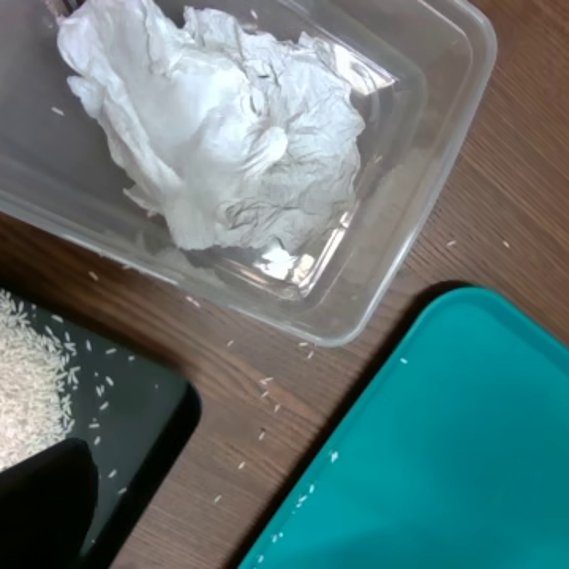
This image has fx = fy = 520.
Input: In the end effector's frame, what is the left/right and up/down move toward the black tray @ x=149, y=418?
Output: Left: 5.1in, down: 6.2in.
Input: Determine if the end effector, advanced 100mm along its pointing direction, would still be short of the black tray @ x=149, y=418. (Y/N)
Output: Y.
